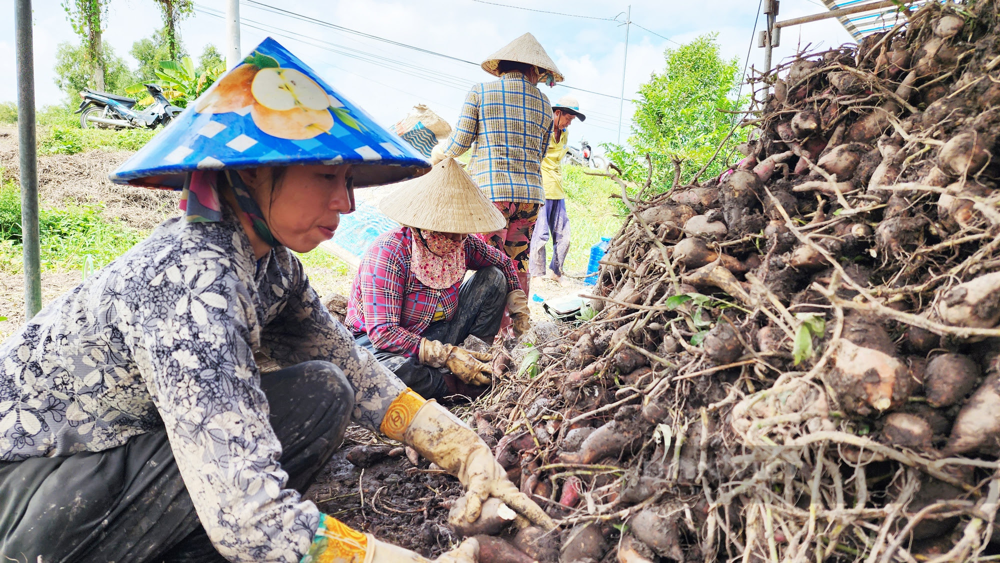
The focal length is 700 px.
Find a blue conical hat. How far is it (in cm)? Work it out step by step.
Position in the image: (272, 130)
Endpoints: (113, 172), (419, 154)
Size in pixels = sqrt((419 - 113)^2 + (172 - 154)^2) = 307 px
Physical size: about 43.6 cm
Depth = focal length * physical size / size in pixels = 700 * 43.6 / 307 = 99.4 cm
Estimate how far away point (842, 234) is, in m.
1.079
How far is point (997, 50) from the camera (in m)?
1.041
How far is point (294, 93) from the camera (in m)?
1.017
